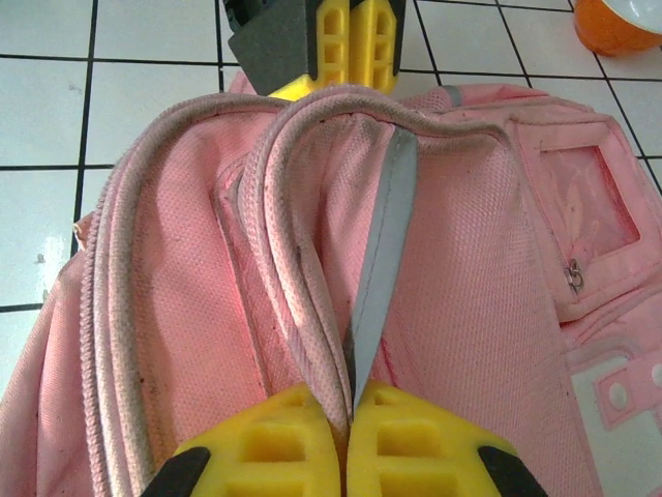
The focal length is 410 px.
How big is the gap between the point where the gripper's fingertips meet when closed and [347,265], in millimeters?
32

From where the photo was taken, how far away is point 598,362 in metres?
0.270

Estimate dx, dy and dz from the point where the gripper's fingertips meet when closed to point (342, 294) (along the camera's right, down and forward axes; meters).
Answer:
(0.001, -0.025, 0.002)

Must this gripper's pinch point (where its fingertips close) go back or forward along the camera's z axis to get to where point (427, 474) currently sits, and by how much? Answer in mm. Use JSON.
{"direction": "back", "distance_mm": 35}

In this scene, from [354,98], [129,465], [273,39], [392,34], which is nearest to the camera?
[129,465]

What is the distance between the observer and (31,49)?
0.315 m

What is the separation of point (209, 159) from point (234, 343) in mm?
47

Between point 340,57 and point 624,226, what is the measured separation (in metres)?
0.276

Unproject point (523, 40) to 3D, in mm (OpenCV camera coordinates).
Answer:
(206, -226, 432)

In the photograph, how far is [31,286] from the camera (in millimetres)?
253

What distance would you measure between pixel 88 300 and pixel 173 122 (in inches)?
1.86

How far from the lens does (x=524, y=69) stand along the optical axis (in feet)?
1.359

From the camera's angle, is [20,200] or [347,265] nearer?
[347,265]

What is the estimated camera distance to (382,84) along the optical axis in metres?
0.202

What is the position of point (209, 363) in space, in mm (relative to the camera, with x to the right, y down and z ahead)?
(-28, 25, 94)

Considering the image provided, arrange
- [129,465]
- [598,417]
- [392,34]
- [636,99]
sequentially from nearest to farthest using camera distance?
[129,465] < [392,34] < [598,417] < [636,99]

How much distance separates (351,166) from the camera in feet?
0.344

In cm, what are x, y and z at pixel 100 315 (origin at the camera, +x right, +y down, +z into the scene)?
(-4.9, 1.3, 8.6)

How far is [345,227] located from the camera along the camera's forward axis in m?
0.101

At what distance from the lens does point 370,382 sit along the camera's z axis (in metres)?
0.087

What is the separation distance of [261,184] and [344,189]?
0.027m

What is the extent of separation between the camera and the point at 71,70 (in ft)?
1.033

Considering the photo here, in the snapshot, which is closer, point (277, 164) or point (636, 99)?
point (277, 164)

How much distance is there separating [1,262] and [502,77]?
445 millimetres

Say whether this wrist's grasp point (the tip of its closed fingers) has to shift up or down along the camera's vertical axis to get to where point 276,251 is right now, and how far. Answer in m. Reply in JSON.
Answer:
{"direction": "up", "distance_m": 0.035}

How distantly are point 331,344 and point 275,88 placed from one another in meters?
0.136

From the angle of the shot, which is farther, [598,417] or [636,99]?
[636,99]
